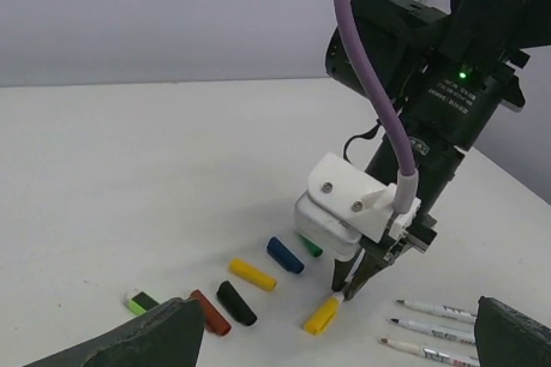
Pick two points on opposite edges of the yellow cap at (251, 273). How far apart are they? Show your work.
Physical size ~ 4.3 cm
Edges: (230, 262), (274, 286)
Size in the image = sqrt((274 - 230)**2 + (286 - 262)**2) = 50 px
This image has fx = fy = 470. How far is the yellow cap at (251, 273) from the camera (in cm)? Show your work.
Distance from the camera = focal length * physical size / size in the image = 470 * 4.3 / 50 = 40.4 cm
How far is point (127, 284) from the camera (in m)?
0.360
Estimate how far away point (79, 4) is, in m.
0.509
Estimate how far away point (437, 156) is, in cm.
31.9
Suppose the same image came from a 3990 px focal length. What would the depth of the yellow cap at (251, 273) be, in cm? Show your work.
Distance from the camera = focal length * physical size / size in the image = 3990 * 4.3 / 50 = 343.1 cm
